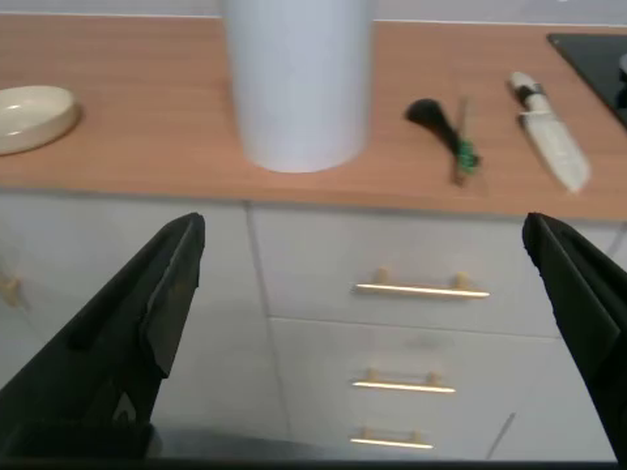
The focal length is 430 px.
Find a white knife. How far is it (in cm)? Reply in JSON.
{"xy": [550, 131], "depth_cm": 45.6}
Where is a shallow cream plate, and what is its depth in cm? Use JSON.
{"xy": [5, 118], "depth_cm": 49.3}
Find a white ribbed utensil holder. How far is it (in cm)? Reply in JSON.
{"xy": [298, 78], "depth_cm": 34.9}
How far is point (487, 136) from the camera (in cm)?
46.6
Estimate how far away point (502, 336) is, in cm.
54.0
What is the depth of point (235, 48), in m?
0.34
